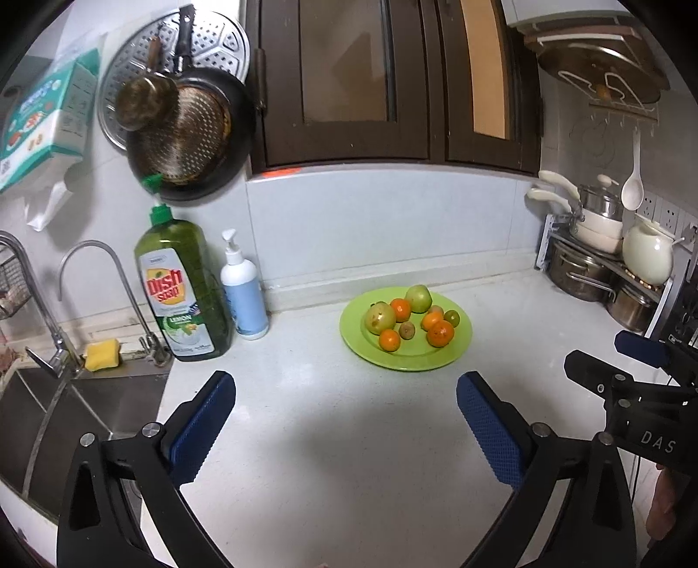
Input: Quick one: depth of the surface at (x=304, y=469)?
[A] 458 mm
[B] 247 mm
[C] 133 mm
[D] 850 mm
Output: B
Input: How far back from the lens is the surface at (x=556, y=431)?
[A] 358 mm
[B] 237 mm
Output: B
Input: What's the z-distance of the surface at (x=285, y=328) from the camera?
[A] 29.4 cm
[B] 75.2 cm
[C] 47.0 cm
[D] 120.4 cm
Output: C
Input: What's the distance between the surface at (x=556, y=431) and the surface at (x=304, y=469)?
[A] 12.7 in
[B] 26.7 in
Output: A
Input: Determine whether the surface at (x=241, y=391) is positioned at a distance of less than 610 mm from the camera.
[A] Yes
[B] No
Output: A
